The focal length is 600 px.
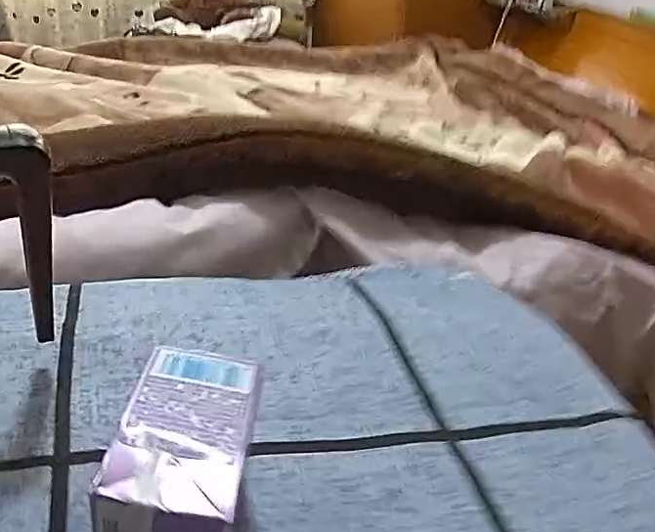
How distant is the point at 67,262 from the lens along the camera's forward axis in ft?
1.393

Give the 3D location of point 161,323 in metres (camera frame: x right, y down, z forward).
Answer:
(-0.081, 0.027, 0.287)

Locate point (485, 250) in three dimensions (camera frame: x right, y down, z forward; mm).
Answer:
(153, -20, 573)

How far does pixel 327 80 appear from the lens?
1.521 meters

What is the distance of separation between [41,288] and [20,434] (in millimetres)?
60

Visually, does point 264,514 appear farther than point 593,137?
No

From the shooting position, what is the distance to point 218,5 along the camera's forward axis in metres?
2.322

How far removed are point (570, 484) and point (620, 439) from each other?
0.189 ft

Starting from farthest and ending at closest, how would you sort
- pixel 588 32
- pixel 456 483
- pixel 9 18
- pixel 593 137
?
pixel 9 18 → pixel 588 32 → pixel 593 137 → pixel 456 483

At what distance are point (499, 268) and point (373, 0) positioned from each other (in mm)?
1846

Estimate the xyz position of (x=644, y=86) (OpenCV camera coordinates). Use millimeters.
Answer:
(933, -560, 1524)

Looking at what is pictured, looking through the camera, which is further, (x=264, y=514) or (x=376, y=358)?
(x=376, y=358)

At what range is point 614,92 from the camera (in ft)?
5.197

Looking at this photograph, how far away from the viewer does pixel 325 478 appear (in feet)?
0.712

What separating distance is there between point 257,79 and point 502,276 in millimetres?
989

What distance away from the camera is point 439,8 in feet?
6.476

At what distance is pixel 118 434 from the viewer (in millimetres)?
150

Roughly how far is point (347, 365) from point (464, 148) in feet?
2.499

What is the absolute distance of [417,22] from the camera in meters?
1.976

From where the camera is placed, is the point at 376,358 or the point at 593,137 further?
the point at 593,137

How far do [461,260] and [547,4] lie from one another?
1.683 meters

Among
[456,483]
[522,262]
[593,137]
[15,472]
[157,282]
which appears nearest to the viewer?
[15,472]

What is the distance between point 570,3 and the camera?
1785mm
